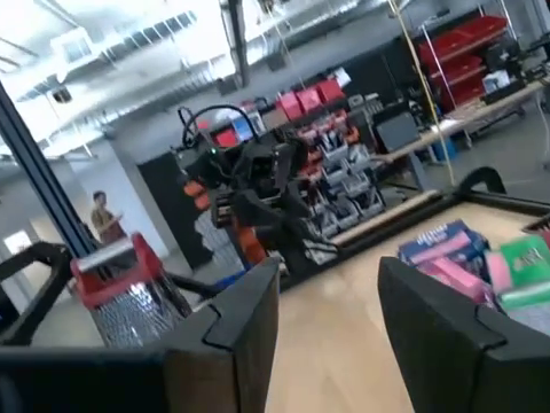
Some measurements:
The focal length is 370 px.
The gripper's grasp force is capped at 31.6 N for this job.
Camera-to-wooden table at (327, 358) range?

441 millimeters

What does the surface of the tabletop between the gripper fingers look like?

It is pale tan and looks smooth and mostly plain.

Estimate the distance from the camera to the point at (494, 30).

3252 millimeters

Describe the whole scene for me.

Two dark gripper fingers reach over a pale wooden work surface in a workshop or lab. Colourful packages lie on the right, and a black robot arm stands beyond the surface. Behind it are racks of bins, a workbench and a person standing in the background, with exposed ducts overhead.

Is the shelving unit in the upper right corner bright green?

No, it's red.

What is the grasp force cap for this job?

The grasp force is capped at 31.6 N.

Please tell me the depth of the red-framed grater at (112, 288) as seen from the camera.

550 millimeters

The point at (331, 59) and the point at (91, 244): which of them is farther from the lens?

the point at (331, 59)

